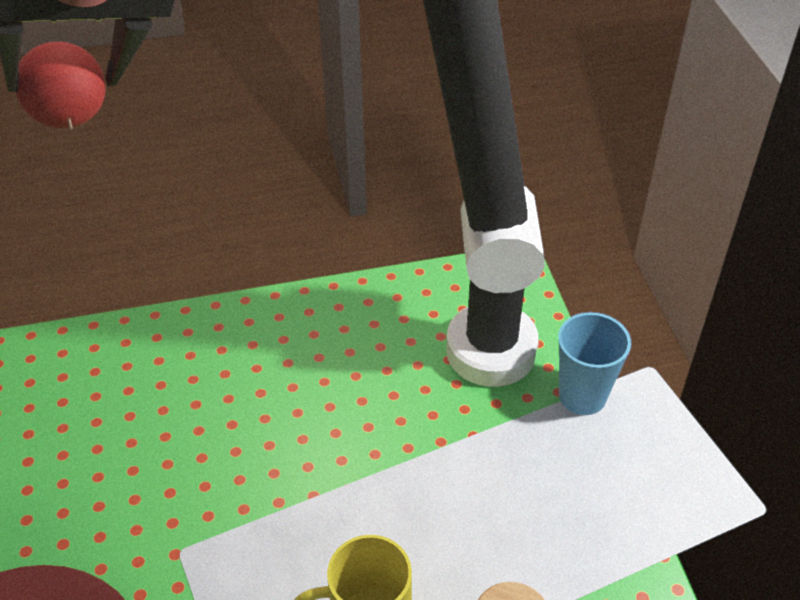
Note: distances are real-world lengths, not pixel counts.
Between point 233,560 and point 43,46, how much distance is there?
0.504m

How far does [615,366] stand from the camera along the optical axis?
104.7 centimetres

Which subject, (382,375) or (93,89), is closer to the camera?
(93,89)

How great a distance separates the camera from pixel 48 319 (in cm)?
233.7

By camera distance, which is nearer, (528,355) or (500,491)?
(500,491)

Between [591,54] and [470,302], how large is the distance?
210.9 centimetres

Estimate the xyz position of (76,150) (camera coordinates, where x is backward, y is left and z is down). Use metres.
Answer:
(-2.740, 0.855, -0.395)

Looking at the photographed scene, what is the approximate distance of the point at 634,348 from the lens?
2.270m

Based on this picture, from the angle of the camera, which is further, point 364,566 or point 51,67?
point 364,566

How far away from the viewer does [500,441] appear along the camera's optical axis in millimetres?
1095

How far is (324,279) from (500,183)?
0.366 metres

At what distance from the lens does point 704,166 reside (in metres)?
2.014

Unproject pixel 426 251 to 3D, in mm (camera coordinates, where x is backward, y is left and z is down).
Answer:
(-2477, -63, -116)

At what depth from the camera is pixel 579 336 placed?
1.105m

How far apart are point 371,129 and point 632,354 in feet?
3.217

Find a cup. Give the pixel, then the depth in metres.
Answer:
(594, 348), 1.116 metres

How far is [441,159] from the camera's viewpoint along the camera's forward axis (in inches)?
106.59

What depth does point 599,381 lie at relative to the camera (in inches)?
41.79
